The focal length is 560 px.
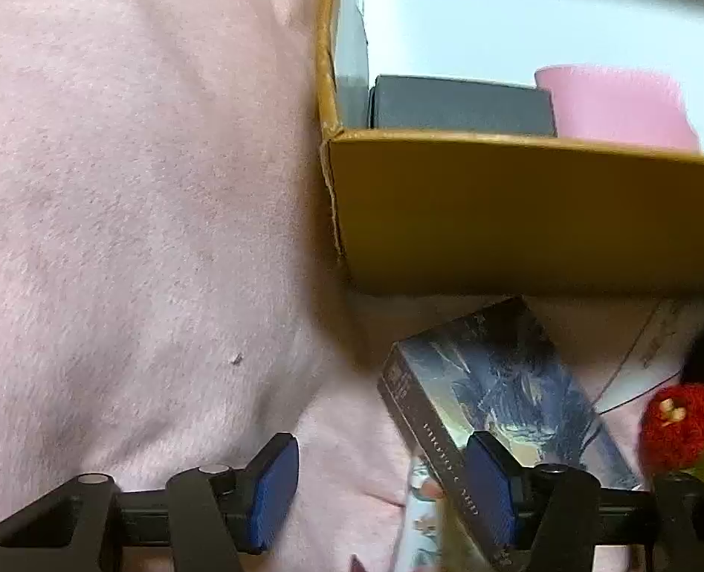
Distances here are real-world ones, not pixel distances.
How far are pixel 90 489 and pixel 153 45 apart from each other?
11.8 centimetres

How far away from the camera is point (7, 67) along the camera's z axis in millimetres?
114

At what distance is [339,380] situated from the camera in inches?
7.33

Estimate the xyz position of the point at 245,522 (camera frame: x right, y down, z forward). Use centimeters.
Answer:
(-2.0, 4.2, 9.2)

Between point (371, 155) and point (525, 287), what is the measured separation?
0.107 metres

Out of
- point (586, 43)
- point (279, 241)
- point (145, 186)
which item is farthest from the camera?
point (586, 43)

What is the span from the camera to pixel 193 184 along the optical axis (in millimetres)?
140

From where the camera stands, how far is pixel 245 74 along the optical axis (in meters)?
0.170

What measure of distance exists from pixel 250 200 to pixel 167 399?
6.5cm

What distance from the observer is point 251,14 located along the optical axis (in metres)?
0.183

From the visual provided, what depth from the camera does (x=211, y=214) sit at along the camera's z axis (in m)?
0.144

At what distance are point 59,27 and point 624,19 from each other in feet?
0.928

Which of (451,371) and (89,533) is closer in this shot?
(89,533)

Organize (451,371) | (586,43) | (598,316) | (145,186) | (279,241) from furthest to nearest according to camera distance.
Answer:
(586,43)
(598,316)
(451,371)
(279,241)
(145,186)

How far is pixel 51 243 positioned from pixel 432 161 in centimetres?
8.6

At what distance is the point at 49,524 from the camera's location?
0.077m

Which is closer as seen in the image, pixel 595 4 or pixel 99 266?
pixel 99 266

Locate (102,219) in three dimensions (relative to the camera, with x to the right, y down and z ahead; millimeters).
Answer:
(-57, -16, 118)

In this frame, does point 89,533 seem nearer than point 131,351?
Yes

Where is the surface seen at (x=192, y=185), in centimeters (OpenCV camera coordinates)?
(-4.2, -2.6, 14.0)

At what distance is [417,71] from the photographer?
25.4cm

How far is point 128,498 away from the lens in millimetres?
89

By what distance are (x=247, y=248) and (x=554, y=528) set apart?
0.109 meters
